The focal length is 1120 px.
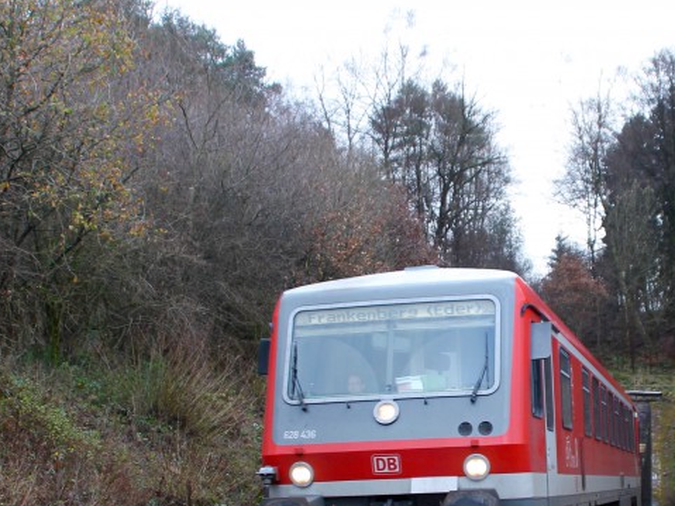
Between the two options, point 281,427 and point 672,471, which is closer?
point 281,427

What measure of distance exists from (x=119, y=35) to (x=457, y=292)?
7065 millimetres

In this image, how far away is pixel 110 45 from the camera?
1434 centimetres

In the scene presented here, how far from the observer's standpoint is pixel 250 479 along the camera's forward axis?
13.8 m

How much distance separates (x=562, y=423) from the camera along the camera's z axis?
406 inches

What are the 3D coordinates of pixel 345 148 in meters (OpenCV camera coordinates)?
(0.23, -2.53, 27.70)

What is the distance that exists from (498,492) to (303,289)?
2.62m

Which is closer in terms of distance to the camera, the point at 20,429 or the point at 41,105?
the point at 20,429

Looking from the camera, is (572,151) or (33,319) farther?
(572,151)

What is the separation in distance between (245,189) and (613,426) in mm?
8309

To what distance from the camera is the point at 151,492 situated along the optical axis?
11.9 metres

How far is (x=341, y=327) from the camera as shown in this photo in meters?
9.57

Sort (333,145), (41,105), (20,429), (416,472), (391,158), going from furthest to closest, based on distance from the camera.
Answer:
1. (391,158)
2. (333,145)
3. (41,105)
4. (20,429)
5. (416,472)

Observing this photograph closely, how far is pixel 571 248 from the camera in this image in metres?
43.4

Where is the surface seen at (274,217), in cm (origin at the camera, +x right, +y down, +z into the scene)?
(-114, -64, 2098)

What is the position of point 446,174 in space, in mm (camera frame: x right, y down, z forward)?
(3460, -2510, 35643)

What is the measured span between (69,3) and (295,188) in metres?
7.91

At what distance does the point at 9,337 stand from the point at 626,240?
94.7 feet

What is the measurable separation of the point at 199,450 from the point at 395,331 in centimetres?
558

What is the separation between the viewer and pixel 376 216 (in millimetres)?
23023

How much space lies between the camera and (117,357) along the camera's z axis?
16.7 metres

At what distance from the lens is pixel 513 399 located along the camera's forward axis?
8786 mm

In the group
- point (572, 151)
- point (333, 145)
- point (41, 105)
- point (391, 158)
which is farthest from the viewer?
point (572, 151)
